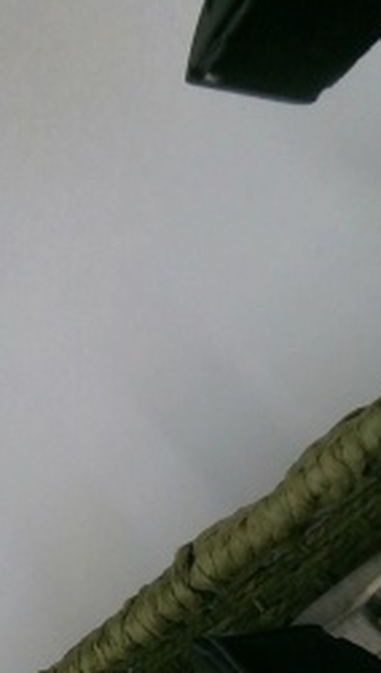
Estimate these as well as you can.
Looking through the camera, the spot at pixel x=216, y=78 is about 9 centimeters away.
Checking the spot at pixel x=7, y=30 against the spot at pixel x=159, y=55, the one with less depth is the spot at pixel x=159, y=55.
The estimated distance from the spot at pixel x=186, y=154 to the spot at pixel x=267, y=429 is 11 centimeters.
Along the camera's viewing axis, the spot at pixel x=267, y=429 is 21 centimeters out.
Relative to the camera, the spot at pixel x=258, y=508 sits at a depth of 8 centimeters.
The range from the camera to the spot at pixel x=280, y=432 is 20 centimeters.
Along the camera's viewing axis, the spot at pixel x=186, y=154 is 24 centimeters out.
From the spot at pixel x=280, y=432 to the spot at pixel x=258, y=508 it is 12 centimeters.
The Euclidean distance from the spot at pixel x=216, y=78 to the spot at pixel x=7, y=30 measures 24 centimeters.
